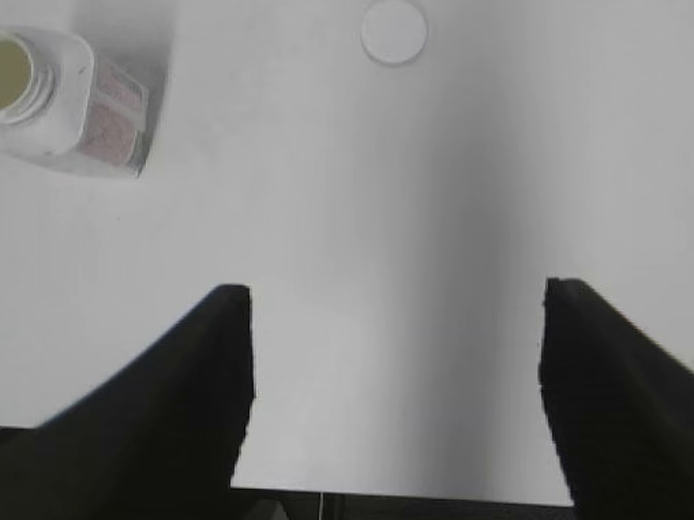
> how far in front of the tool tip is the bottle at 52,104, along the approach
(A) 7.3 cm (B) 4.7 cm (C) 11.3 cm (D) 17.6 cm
D
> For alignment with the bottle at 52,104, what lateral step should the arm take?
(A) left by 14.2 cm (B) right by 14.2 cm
A
